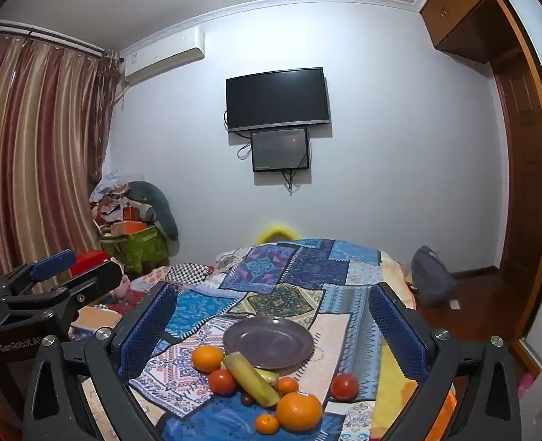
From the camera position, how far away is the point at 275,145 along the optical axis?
1516 mm

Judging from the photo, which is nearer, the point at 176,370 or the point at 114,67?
the point at 176,370

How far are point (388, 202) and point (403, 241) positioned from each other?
34.2cm

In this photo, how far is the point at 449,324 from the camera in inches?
41.21

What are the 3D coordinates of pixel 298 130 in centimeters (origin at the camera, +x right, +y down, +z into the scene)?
(18.8, -60.8, 147.0)

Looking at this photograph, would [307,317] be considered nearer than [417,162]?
Yes

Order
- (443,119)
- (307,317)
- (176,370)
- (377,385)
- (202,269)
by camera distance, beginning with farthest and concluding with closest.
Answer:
(443,119), (202,269), (307,317), (176,370), (377,385)

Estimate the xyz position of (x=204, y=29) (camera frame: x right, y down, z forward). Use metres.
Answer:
(-0.591, -1.698, 1.466)

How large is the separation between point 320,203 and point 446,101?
139.9 cm

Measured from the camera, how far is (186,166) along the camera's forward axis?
1.743m

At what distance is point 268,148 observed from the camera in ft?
5.016

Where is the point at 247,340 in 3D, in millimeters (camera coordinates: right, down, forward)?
(-53, 264, 459)

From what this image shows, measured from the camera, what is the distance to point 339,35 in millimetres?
1315

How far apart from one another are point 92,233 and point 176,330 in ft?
5.144

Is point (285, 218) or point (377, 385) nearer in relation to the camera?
point (377, 385)

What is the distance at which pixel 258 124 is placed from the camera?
1.512 metres

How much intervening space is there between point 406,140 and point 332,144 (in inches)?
22.91

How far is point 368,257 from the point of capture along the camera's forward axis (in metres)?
0.808

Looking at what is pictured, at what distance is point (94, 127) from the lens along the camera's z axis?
5.088 feet

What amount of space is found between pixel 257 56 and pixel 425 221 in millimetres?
1829

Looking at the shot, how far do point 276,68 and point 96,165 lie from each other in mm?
1809

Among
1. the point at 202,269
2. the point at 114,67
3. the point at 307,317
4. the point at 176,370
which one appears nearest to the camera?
the point at 176,370

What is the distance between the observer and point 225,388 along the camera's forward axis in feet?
0.972
